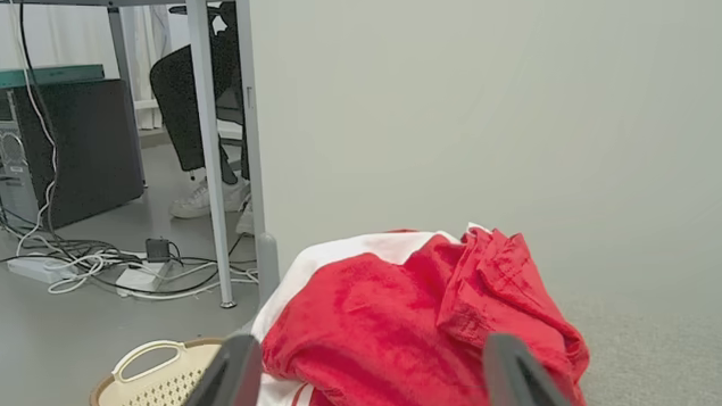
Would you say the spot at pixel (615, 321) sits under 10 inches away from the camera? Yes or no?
No
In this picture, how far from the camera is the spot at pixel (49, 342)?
Maybe 46.5 inches.
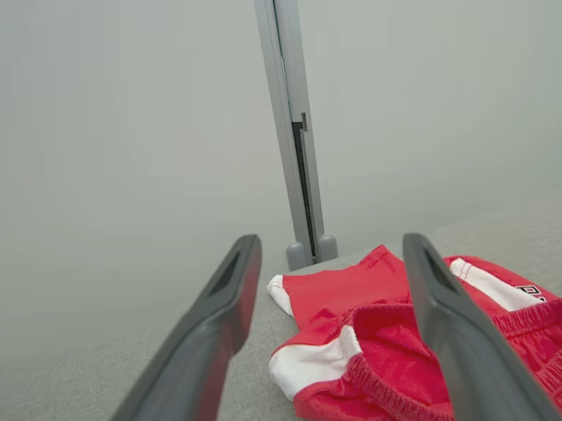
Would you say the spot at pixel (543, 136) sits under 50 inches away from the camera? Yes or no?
Yes
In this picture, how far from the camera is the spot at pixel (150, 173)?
Maybe 25.4 inches.
